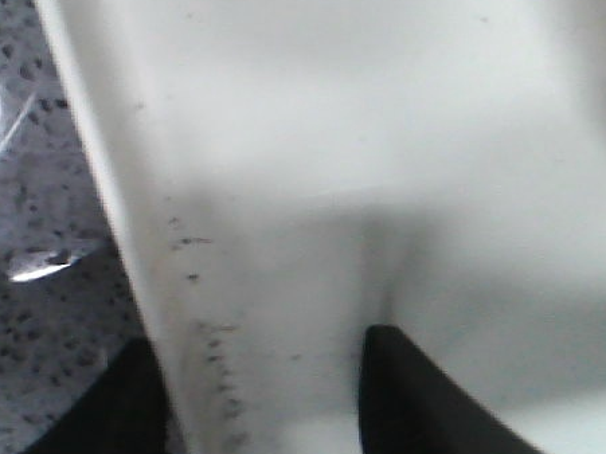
1. is the camera less than 2 in away from the point at 210,208
(Y/N)
N.
2. What's the camera depth reading for the point at 204,418 (inches)?
5.2 in, roughly.
3. Would you say the point at 257,23 lies more than 3 in from where the camera is? (Y/N)
Y.
4. Based on this photo, what's the distance between the point at 186,423 and the point at 257,23 (inches)?
I get 3.0 in.
5. What distance is there between the point at 161,302 and the point at 437,314 (inches)?
About 2.1 in apart.
6. How far does the point at 191,4 lie from the point of view of this shot (inches)?
4.4 in from the camera.
